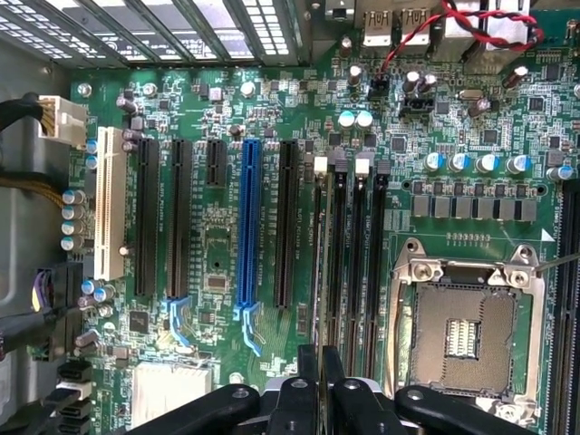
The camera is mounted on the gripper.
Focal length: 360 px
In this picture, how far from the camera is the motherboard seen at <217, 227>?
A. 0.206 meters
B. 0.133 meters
A. 0.206 meters
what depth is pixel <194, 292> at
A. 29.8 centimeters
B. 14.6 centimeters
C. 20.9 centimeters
C. 20.9 centimeters
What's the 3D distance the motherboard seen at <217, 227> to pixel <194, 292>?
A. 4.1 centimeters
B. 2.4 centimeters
A. 4.1 centimeters
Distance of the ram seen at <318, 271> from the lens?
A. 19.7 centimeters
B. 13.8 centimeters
A. 19.7 centimeters
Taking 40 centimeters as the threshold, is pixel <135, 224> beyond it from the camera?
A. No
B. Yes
A. No
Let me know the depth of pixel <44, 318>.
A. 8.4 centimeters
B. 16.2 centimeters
B. 16.2 centimeters
